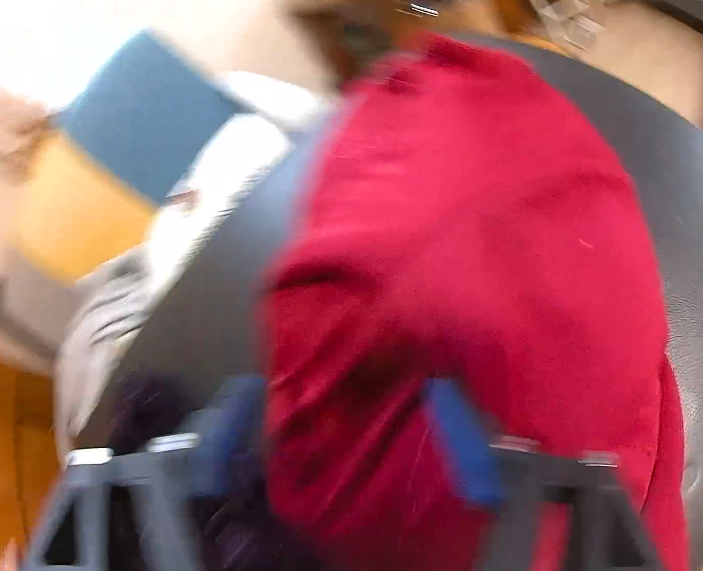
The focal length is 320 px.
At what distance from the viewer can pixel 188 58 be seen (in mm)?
574

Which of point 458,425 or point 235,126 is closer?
point 458,425

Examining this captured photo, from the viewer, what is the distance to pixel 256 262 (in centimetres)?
28.7

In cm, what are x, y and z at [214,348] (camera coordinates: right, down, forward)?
(-13.3, 6.1, 28.1)

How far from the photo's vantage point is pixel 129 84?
537 mm

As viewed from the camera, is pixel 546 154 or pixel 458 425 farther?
pixel 546 154

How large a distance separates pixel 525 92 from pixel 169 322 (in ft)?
1.500

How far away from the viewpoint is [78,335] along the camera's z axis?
0.660 m

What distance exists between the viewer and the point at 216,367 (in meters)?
0.271

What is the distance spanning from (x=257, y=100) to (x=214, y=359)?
44.2cm

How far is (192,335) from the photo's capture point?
30.9 centimetres

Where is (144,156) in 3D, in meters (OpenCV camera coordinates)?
(-0.555, -0.355, 0.663)

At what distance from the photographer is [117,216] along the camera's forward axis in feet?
2.321

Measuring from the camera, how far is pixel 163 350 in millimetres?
334

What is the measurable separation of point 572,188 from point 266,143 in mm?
524

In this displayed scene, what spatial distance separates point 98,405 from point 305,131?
0.612m

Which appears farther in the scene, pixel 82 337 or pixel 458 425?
pixel 82 337

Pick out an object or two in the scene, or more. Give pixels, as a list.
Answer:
- red garment (472, 252)
- purple garment (148, 407)
